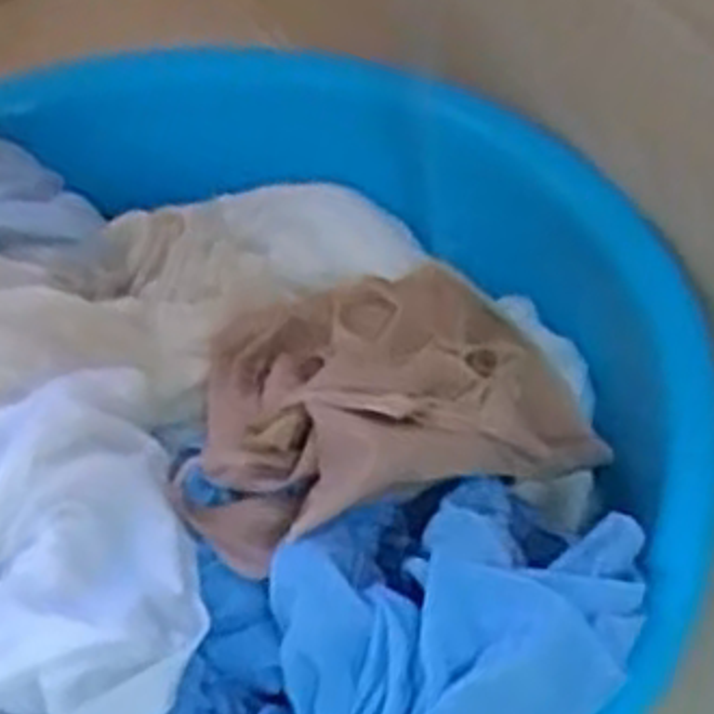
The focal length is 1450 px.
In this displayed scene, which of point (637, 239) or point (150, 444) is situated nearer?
point (150, 444)

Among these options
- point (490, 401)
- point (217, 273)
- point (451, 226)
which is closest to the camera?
point (490, 401)

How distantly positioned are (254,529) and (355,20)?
53.2 cm

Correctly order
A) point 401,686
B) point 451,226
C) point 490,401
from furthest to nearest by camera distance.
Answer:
1. point 451,226
2. point 490,401
3. point 401,686

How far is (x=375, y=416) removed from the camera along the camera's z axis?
0.546 m

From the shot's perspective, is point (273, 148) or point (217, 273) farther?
point (273, 148)

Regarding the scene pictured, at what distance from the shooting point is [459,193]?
0.723m

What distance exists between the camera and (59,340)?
0.595 meters

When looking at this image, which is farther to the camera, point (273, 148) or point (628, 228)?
point (273, 148)

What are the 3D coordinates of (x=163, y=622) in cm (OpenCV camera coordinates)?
(-6.8, 9.3, 52.3)

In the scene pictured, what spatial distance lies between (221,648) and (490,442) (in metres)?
0.127

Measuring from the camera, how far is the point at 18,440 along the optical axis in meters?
0.559

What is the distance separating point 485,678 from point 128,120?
1.490ft

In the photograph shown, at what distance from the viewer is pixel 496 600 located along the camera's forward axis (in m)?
0.499

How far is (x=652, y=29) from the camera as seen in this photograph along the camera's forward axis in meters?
0.629

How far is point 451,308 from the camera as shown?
25.26 inches

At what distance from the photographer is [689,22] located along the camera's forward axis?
0.602 m

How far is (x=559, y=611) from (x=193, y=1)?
79.4 centimetres

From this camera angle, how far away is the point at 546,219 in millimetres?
694

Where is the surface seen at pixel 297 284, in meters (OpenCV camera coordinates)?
(-0.026, -0.033, 0.651)

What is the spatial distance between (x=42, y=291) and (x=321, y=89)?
0.232m

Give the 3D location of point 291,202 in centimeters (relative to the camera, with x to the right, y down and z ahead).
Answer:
(-3.1, -7.3, 68.4)

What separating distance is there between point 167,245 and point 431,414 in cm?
20.5
